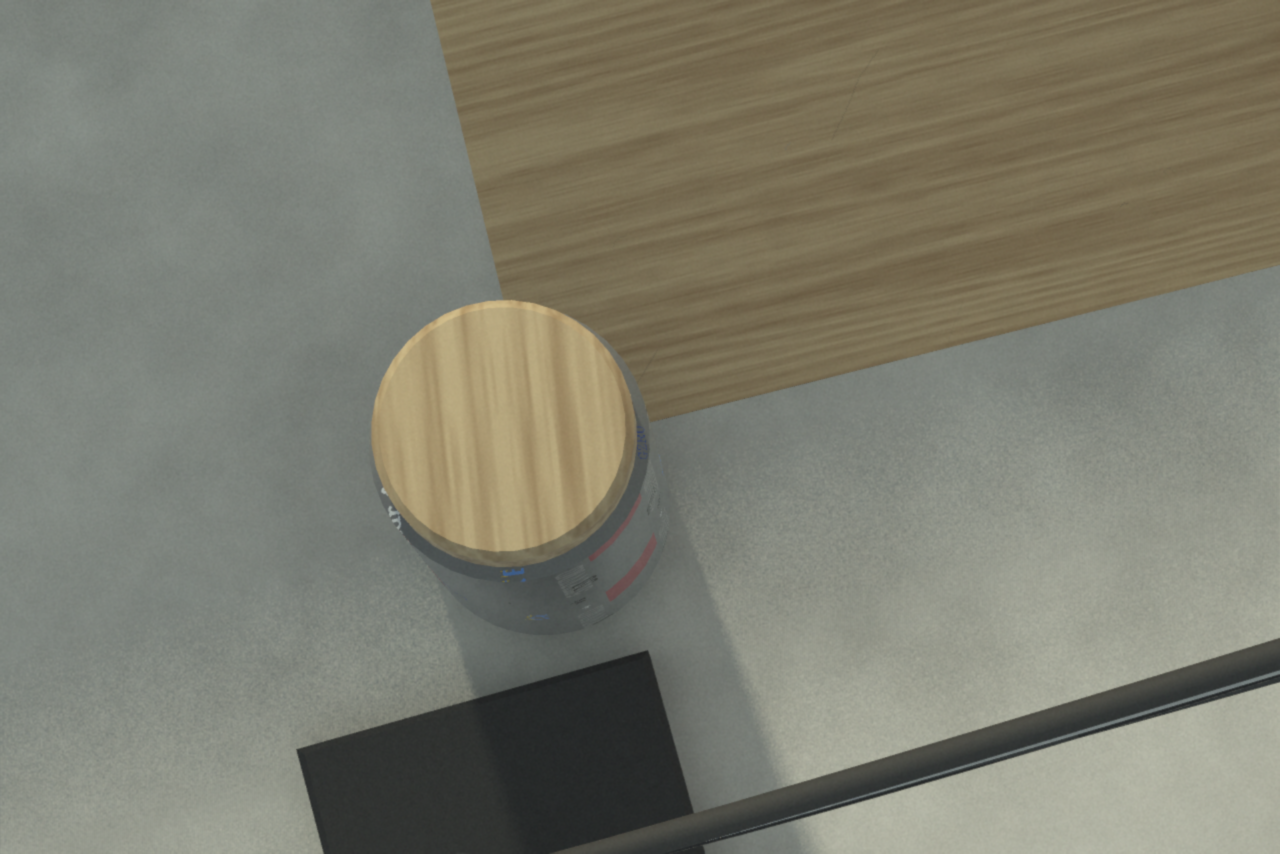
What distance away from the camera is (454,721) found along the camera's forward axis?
103.5 centimetres

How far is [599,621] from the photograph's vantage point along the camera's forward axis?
1044 millimetres

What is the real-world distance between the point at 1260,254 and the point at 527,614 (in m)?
0.220

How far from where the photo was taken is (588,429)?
0.914 metres

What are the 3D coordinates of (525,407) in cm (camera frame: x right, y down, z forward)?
(-2.6, -0.4, 91.6)

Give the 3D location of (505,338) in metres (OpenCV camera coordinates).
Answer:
(-0.031, -0.020, 0.918)

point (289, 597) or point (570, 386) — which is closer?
point (570, 386)

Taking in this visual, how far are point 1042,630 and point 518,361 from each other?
0.197 m

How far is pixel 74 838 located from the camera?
3.446 ft

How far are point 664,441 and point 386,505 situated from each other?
0.142 metres

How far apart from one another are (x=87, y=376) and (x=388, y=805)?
0.142 meters

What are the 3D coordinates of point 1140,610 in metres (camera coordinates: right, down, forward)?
(0.130, 0.048, 1.046)

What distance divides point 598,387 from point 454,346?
3.4 cm

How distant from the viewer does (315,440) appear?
106.4cm

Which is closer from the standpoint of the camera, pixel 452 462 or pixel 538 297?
pixel 452 462

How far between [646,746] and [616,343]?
10.8cm

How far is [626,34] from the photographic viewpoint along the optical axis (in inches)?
42.37

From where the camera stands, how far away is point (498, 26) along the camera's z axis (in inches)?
42.44

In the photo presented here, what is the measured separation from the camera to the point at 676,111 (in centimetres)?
107.2

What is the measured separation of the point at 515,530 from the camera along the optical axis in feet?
2.990
